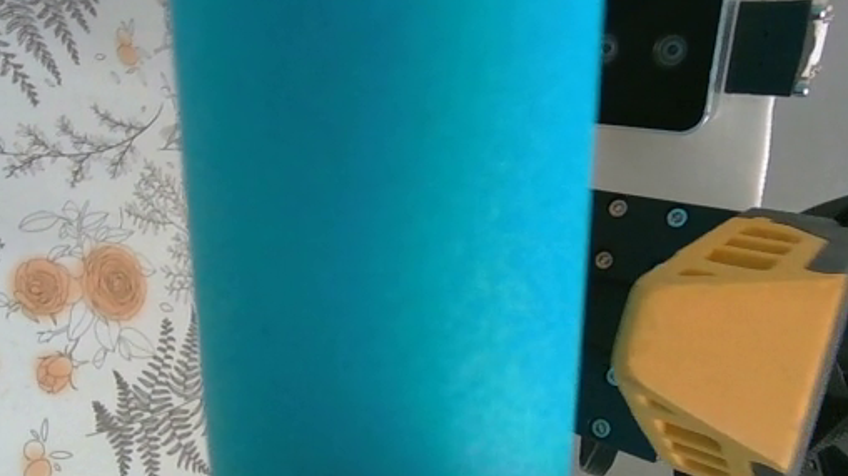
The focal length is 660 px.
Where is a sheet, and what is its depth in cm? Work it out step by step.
Pixel: (388, 299)
Endpoints: (196, 298), (583, 298)
Size in the image = 583 - 196 = 387 px
Real size ≈ 2.9 cm
Distance from the camera = focal length * real size / size in the image = 660 * 2.9 / 387 = 4.9 cm
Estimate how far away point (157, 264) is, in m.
0.362
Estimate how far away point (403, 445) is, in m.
0.047
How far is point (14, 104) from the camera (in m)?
0.297
